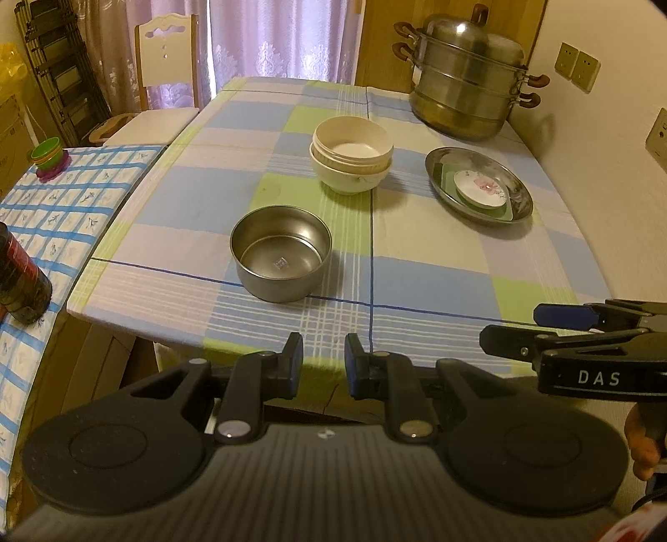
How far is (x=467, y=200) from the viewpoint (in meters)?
0.481

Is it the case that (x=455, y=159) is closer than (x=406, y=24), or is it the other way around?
(x=455, y=159)

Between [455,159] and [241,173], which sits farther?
[455,159]

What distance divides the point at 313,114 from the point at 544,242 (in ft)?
1.812

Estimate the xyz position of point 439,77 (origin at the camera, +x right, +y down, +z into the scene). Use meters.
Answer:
(0.250, -0.414, 0.563)

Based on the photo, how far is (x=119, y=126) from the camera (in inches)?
61.37

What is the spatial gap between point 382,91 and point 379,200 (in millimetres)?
513

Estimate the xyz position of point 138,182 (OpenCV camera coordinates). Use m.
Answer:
(-0.649, -0.287, 0.914)

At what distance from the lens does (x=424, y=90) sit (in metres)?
0.618

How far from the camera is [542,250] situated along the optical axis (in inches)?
17.56

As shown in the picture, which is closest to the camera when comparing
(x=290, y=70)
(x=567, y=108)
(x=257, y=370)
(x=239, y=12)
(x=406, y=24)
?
(x=257, y=370)

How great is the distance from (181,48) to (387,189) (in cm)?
140.0

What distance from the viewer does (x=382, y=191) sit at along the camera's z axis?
0.494 m

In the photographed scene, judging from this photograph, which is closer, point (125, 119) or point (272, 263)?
point (272, 263)

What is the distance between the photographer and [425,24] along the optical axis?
533 millimetres

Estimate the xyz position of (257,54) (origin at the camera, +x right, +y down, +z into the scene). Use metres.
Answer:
(-0.384, -1.189, 1.441)

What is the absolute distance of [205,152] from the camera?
1.727 ft

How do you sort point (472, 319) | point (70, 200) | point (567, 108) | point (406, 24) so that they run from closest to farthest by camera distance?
point (472, 319), point (567, 108), point (406, 24), point (70, 200)

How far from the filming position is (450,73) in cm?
54.3

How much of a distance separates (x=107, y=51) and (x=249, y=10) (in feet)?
3.450

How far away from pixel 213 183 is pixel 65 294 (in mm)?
571

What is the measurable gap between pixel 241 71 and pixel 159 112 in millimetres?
543

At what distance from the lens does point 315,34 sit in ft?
4.407
